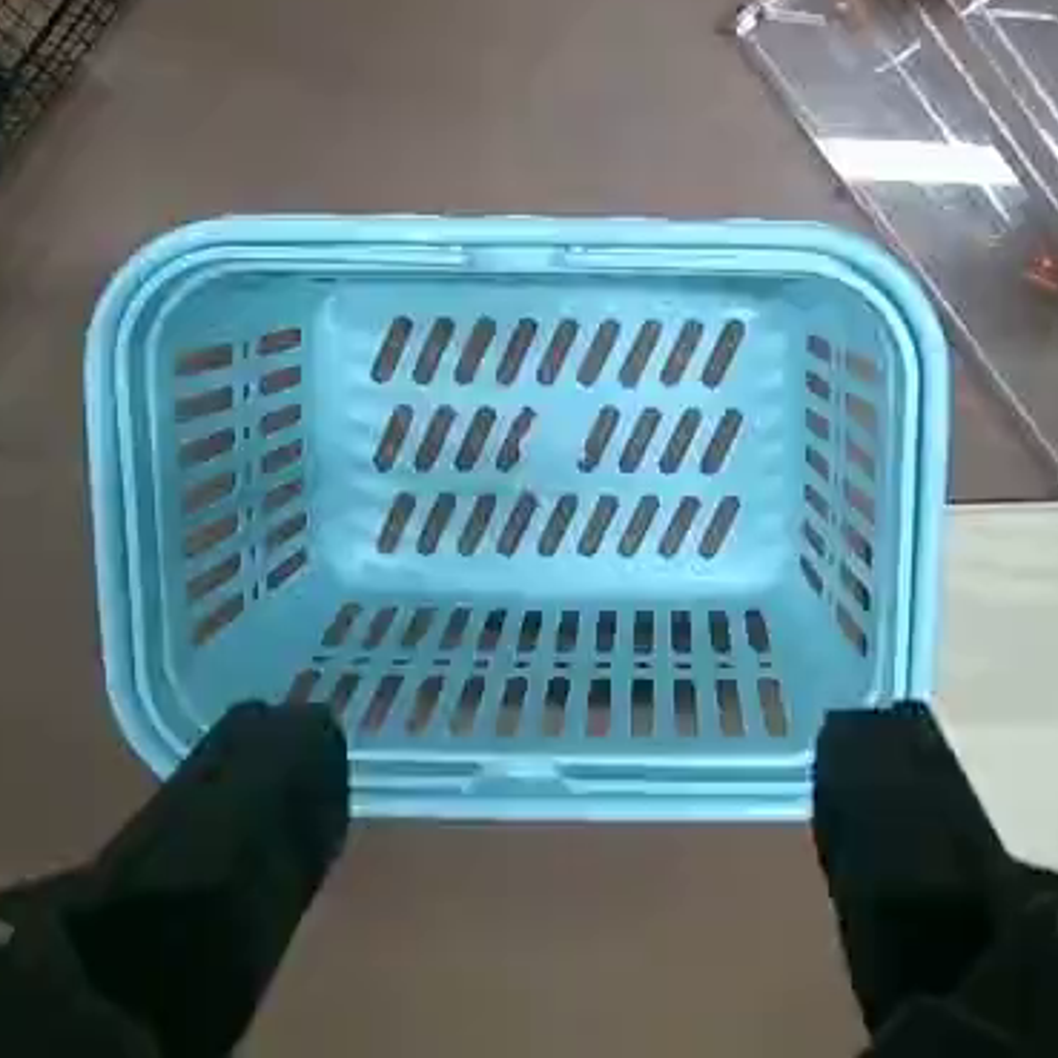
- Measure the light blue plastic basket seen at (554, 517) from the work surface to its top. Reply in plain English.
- The light blue plastic basket seen at (554, 517) rises 0.18 meters from the work surface.
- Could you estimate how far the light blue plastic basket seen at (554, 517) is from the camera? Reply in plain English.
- The camera is separated from the light blue plastic basket seen at (554, 517) by 0.60 meters.
